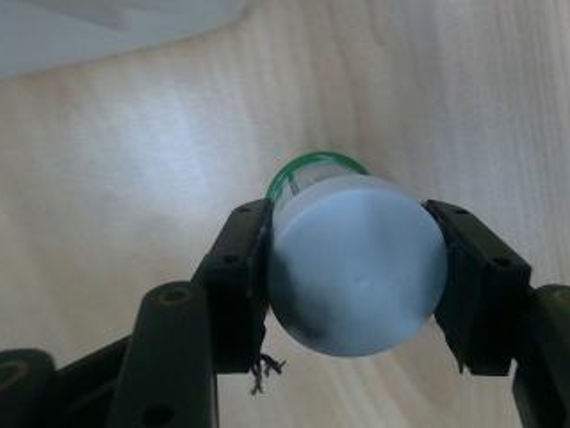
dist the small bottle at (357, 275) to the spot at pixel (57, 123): 150 millimeters
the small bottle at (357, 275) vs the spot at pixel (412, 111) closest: the small bottle at (357, 275)
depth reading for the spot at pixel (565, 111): 157 millimeters
